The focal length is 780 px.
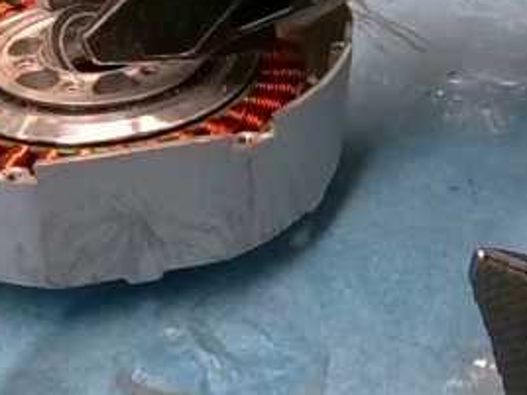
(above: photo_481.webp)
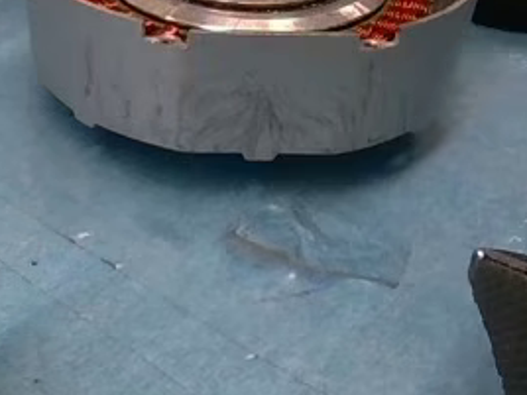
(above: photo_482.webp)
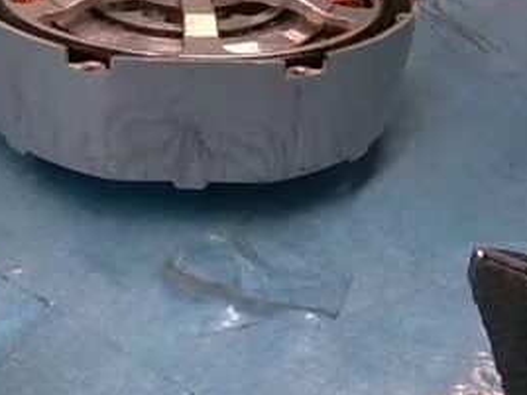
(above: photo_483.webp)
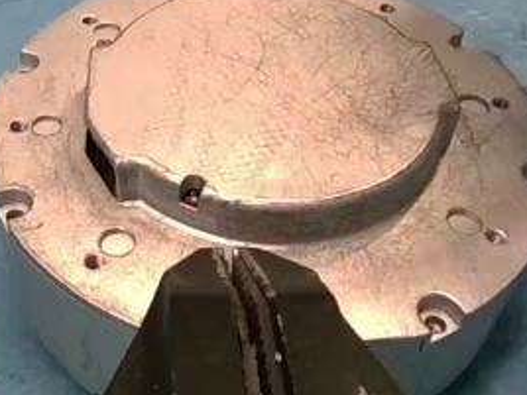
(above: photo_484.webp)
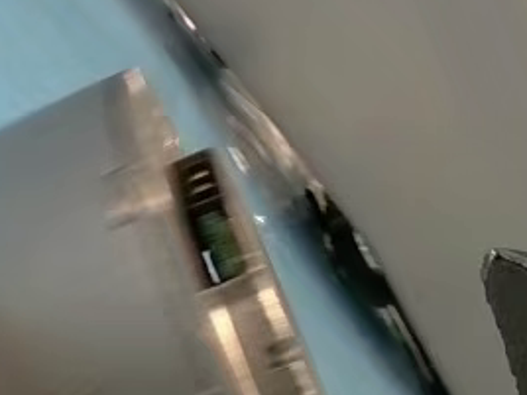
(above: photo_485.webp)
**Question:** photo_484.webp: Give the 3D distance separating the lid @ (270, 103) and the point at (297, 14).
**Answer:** 2.8 centimetres.

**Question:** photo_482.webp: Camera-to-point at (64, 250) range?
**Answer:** 13.1 centimetres.

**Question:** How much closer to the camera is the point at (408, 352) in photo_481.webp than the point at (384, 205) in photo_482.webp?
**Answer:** 2.6 centimetres.

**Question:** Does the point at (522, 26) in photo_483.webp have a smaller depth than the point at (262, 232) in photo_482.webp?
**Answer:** No.

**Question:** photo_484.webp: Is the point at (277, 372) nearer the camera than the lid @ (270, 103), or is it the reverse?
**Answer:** The point at (277, 372).

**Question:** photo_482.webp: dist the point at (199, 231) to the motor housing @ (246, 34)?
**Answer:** 3.6 centimetres.

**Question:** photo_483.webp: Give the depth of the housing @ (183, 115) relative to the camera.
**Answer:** 13.0 centimetres.

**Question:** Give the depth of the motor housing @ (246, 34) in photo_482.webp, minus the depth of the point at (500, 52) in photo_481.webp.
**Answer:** -8.3 centimetres.

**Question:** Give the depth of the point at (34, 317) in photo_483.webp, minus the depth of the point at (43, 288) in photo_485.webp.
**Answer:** 3.2 centimetres.

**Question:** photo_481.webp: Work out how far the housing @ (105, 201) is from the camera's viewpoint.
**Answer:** 11.2 centimetres.

